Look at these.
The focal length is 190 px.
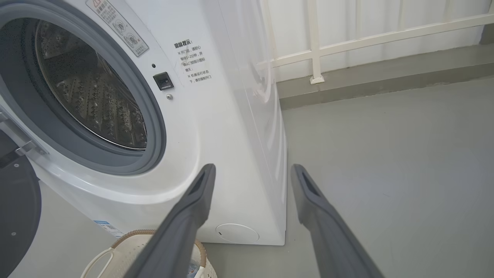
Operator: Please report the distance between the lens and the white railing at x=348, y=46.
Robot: Roughly 782 millimeters.
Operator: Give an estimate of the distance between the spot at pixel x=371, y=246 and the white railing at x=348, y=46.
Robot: Roughly 747 millimeters.
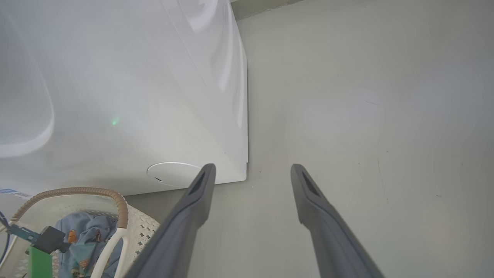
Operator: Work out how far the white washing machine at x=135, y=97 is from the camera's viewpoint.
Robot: Roughly 173 millimeters.
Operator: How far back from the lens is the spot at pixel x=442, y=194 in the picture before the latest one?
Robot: Roughly 413 millimeters.
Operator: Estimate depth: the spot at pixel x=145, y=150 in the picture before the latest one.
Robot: Roughly 320 millimeters.
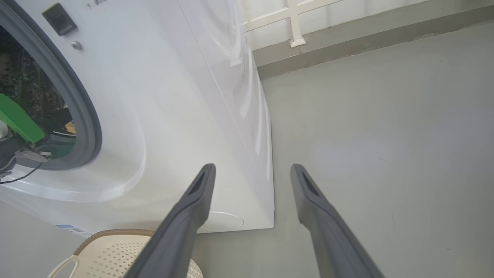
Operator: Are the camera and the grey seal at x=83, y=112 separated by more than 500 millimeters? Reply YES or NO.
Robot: NO.
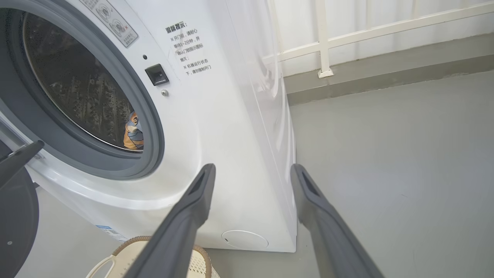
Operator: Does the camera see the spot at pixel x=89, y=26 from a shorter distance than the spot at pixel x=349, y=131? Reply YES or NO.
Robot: YES.
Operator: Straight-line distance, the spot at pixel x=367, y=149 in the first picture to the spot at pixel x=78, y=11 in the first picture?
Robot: Roughly 711 millimeters.
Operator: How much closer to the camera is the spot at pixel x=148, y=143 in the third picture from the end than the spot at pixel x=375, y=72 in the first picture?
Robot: 581 millimeters.
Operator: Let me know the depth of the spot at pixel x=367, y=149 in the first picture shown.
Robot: Roughly 588 millimeters.
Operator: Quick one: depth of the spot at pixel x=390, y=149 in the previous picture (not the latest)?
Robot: Roughly 422 millimeters.
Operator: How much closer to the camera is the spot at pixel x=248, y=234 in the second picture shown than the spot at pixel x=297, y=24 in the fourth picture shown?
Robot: 445 millimeters.
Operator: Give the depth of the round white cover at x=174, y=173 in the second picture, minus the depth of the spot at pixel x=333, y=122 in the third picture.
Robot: -226 millimeters.
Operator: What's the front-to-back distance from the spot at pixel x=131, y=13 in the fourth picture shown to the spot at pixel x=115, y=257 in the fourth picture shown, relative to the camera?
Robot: Roughly 240 millimeters.
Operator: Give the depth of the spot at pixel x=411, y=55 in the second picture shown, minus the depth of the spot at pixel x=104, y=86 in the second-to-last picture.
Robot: 229 millimeters.
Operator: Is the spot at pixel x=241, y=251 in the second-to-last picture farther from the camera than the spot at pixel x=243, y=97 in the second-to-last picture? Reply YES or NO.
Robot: YES.
